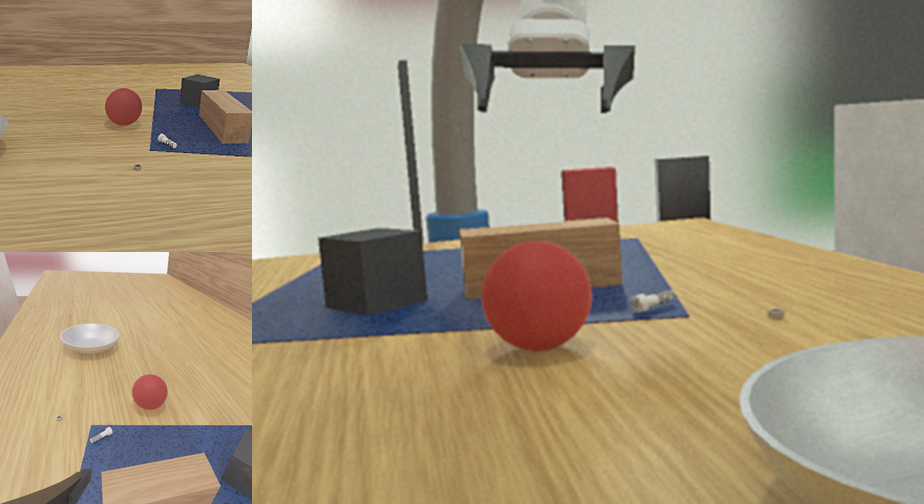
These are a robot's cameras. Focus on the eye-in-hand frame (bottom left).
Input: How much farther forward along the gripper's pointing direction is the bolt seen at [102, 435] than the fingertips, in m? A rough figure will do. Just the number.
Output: 0.19
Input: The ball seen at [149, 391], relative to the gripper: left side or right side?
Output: left
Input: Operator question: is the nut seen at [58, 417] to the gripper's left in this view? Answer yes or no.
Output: Yes.
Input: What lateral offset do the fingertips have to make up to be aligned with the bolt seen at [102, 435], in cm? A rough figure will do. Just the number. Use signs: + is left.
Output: 9
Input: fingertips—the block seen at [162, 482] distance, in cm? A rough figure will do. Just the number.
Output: 11
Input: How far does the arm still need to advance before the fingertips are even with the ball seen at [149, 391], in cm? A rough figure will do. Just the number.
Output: 21
